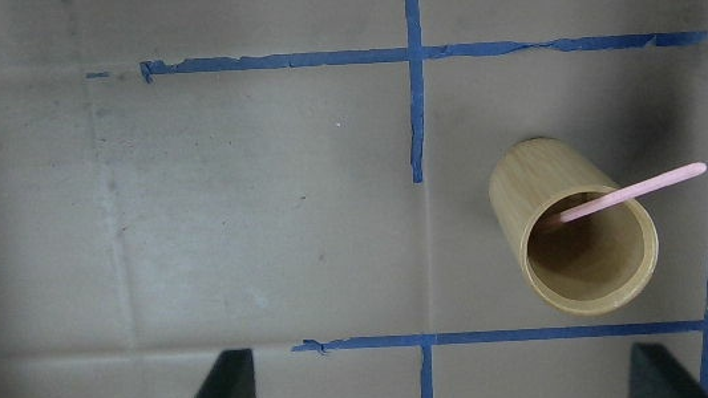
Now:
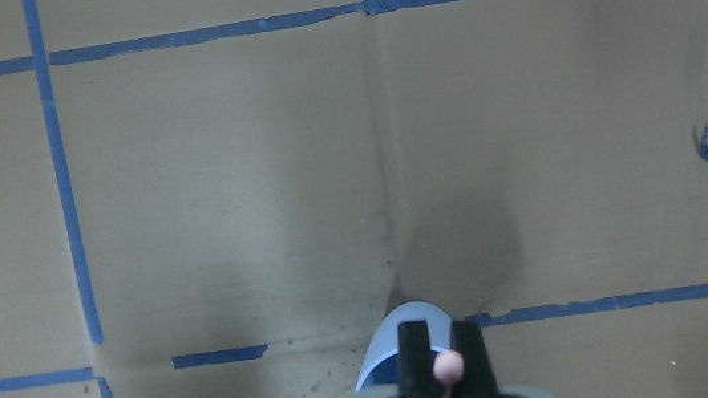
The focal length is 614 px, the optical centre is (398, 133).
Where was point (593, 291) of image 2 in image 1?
[263, 47]
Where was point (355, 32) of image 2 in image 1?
out of view
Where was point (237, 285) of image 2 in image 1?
out of view
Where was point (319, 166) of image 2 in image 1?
out of view
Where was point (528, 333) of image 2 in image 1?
[200, 84]
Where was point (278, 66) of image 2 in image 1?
out of view
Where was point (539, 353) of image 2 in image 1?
[211, 105]
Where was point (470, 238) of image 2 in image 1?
out of view
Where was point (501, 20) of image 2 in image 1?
out of view
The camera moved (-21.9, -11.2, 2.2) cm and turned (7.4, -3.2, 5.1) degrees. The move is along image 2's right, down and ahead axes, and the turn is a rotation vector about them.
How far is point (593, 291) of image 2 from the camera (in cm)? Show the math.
In image 1: (263, 47)
Lens distortion: small
Without the rotation = (263, 47) rotated by (-7.4, 3.2, -5.1) degrees = (296, 138)
Disparity in x = 296 - 593 = -297 px
Pixels from centre = 296 - 398 = -102 px
Depth = (focal length * move right - pixels from centre * move ahead) / disparity = (614 * (-21.9) - (-102) * 2.2) / (-297) = (-13446.6 - (-224.4)) / (-297) = -13222.2 / (-297) = 44.5 cm
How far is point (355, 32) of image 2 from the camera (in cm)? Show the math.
In image 1: out of view, so can't triangulate
Estimated depth ~ 43.6 cm
